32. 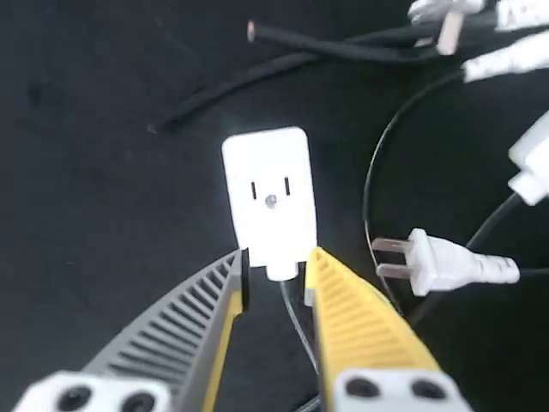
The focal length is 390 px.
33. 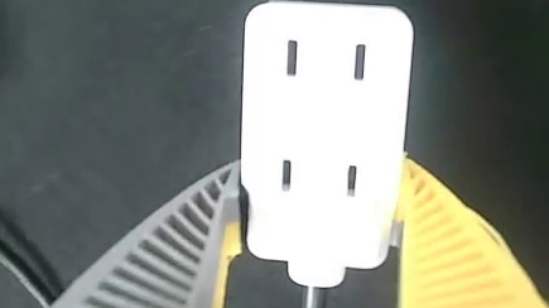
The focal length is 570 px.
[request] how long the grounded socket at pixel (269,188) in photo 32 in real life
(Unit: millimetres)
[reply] 56 mm
